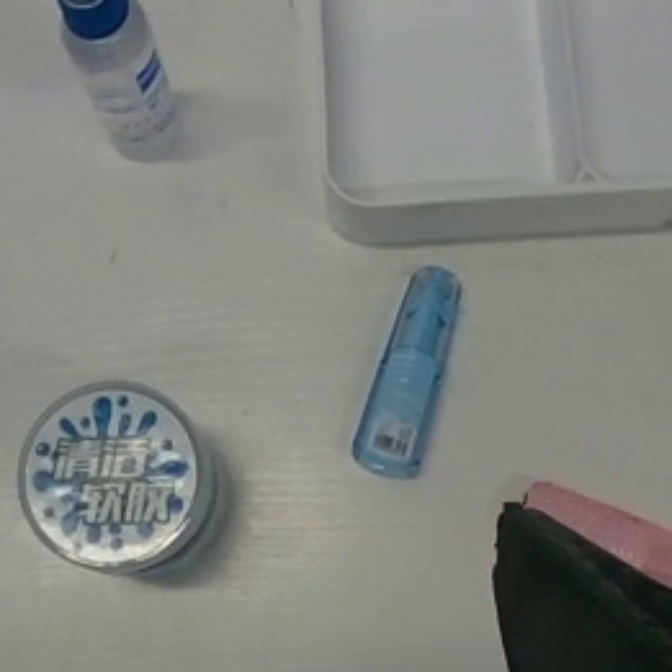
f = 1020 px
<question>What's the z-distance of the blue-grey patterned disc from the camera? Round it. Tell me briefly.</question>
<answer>Looks like 34 cm.</answer>
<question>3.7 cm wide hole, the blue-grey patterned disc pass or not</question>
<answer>nope</answer>
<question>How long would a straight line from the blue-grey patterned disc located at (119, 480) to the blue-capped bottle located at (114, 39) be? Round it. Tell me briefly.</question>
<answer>~15 cm</answer>
